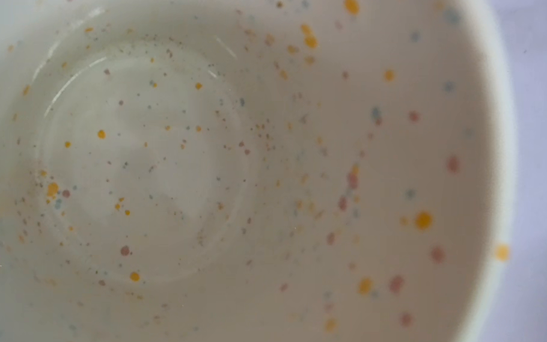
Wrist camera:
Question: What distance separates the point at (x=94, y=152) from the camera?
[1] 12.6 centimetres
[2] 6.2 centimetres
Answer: 1

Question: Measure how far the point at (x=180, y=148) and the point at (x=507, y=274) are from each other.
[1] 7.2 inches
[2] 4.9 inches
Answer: 1

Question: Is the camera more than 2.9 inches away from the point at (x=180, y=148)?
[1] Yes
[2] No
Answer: 1

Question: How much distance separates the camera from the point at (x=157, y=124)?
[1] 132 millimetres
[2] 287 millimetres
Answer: 1

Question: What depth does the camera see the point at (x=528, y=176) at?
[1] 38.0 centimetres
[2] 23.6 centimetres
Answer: 2

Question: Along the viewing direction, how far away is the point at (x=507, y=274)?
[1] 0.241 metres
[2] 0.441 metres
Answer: 1

